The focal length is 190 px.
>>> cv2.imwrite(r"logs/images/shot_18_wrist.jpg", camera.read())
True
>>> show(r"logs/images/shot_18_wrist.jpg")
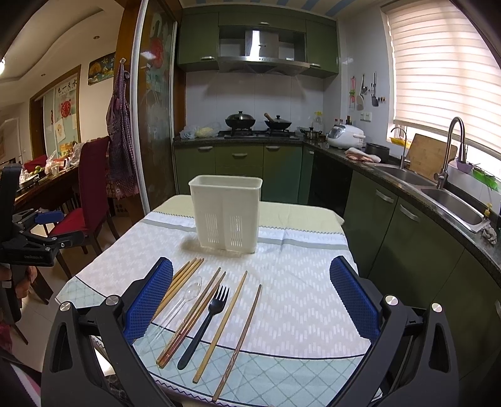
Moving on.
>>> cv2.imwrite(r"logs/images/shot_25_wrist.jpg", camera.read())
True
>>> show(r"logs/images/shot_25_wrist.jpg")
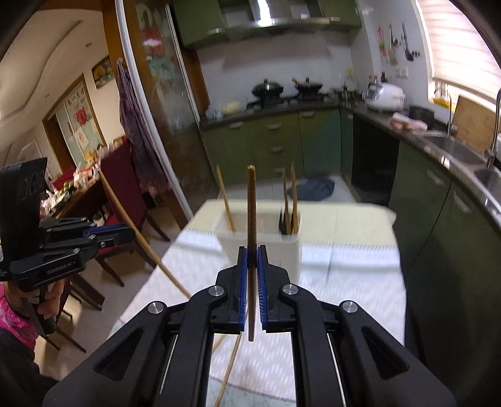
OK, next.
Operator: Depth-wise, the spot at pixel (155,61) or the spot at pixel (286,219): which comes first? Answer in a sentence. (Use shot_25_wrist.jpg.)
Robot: The spot at pixel (286,219) is closer.
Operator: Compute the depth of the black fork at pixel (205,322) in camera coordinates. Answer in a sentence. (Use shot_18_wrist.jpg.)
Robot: It's roughly 25.8 centimeters from the lens.
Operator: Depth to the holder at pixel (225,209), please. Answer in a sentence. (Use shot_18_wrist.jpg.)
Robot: Its depth is about 38.2 centimeters.
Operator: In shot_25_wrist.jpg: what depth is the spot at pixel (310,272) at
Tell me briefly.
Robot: Around 37.8 centimeters.
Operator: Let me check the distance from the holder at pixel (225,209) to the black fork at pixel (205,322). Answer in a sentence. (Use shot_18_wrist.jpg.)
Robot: My estimate is 21.6 centimeters.
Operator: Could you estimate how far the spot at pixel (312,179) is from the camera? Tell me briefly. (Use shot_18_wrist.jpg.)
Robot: Close to 165.9 centimeters.
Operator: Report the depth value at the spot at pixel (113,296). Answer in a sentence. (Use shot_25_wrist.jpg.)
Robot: The camera is 121.6 centimeters from the spot at pixel (113,296).
